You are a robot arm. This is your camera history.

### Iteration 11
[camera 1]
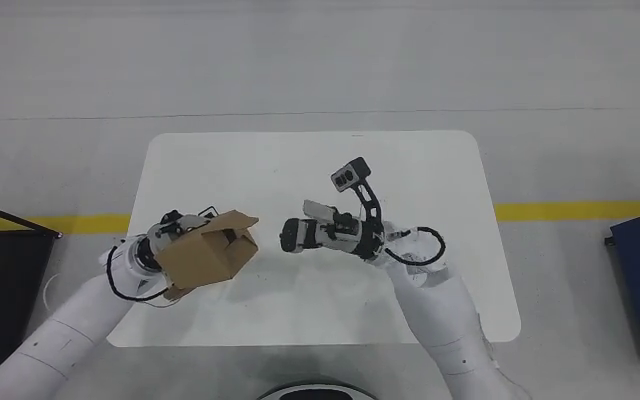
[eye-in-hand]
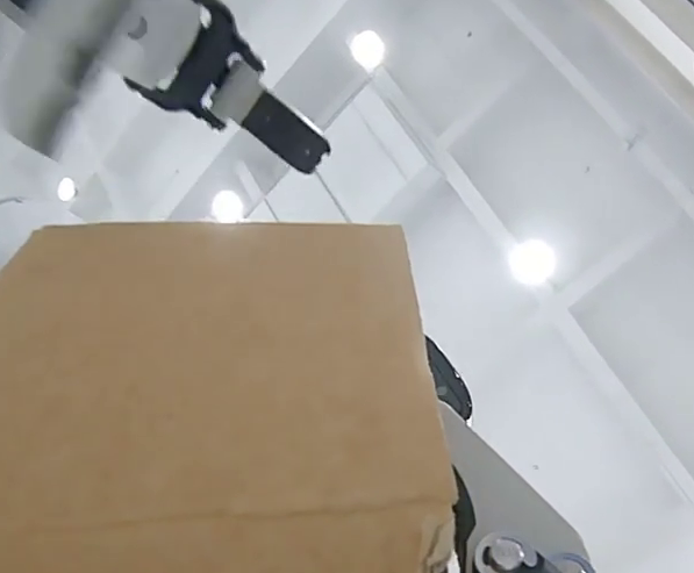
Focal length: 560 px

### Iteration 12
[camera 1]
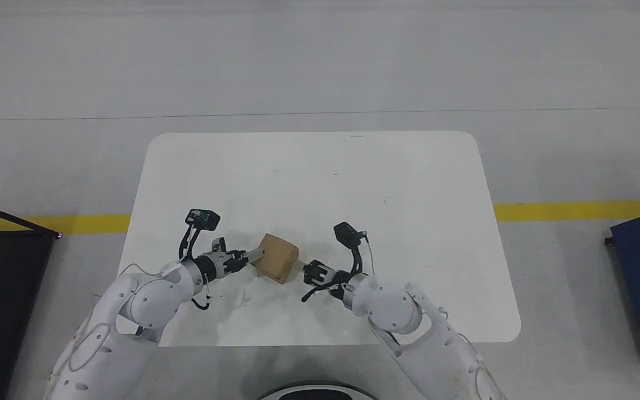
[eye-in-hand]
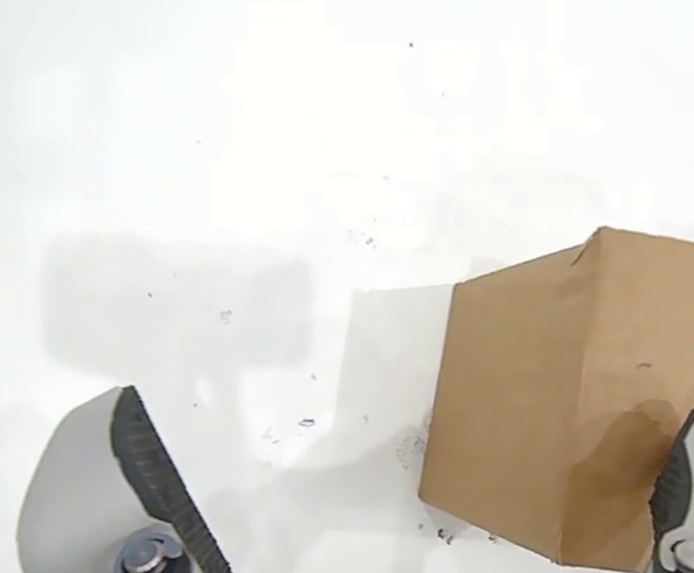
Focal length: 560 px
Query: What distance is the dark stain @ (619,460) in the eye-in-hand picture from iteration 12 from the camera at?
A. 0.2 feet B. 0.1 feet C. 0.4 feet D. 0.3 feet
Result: C
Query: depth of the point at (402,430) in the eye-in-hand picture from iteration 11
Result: 0.2 feet.
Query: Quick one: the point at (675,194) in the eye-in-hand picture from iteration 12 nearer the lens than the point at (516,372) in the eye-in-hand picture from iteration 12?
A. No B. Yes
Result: A
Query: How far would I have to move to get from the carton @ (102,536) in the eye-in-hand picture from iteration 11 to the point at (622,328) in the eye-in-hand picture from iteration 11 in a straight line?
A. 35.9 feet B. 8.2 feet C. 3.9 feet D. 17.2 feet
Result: D
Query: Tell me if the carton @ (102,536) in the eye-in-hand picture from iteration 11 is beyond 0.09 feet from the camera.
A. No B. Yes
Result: B
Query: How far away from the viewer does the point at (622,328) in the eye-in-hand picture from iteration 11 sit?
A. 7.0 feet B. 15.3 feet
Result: B
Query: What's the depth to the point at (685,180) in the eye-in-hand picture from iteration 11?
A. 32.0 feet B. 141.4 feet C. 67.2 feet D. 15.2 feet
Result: D
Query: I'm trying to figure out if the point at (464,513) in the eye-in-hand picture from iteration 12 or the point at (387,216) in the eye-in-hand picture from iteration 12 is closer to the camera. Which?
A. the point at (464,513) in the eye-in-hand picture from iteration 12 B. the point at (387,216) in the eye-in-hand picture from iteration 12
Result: A
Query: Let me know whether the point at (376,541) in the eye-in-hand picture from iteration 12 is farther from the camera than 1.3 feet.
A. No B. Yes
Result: A
